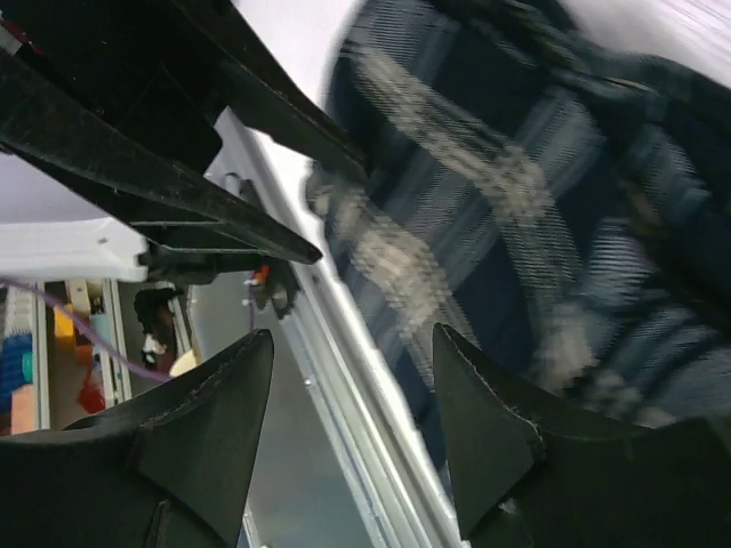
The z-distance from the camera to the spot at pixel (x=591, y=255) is 16 cm.
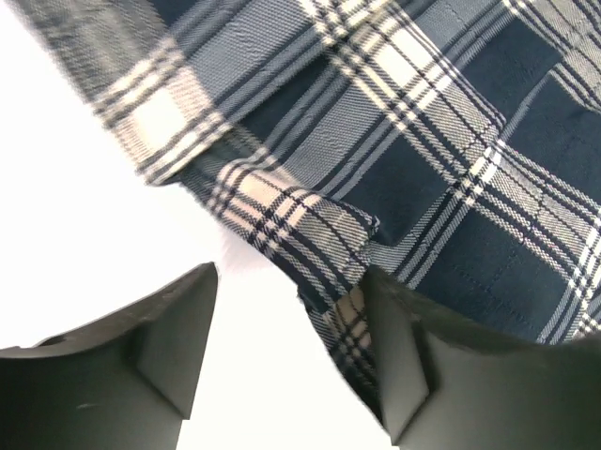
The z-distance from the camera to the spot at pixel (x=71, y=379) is 6 cm.
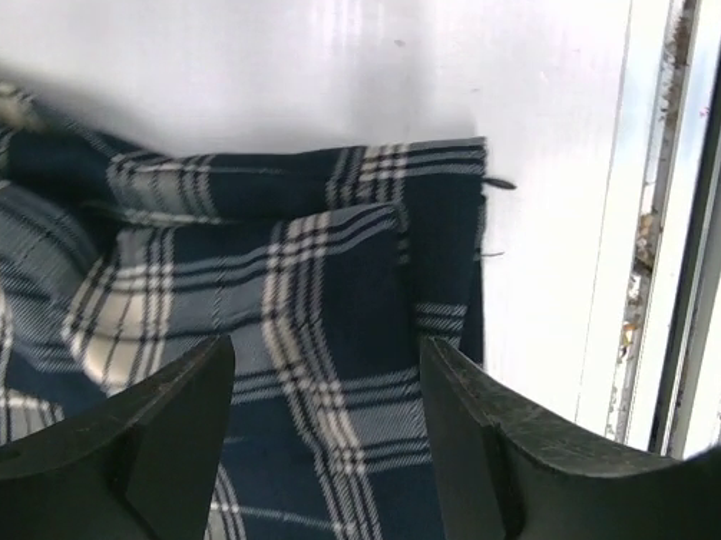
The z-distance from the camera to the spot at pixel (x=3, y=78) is 23 cm.
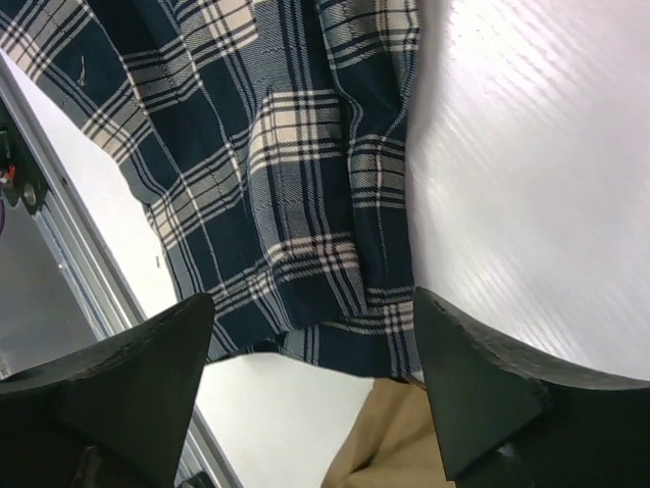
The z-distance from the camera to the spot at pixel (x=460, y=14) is 20 cm.
